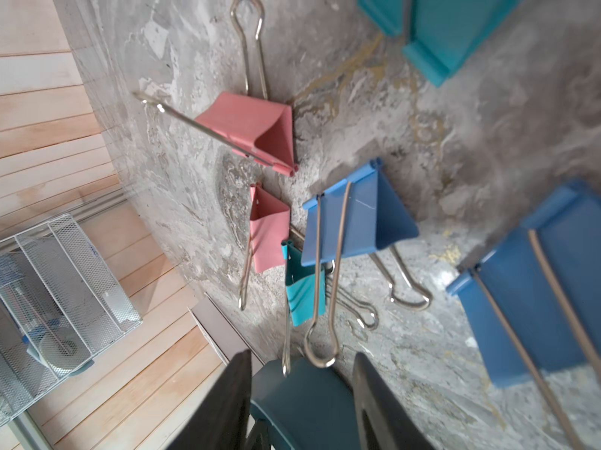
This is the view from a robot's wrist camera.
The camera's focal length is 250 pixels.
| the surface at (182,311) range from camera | 0.77 meters |
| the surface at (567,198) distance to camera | 0.06 meters |
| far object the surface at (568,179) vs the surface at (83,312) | the surface at (83,312) |
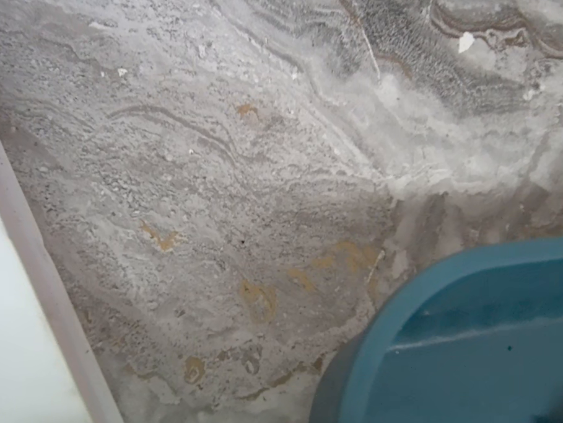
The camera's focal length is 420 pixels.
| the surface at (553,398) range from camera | 0.16 meters |
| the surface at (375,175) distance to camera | 0.18 meters |
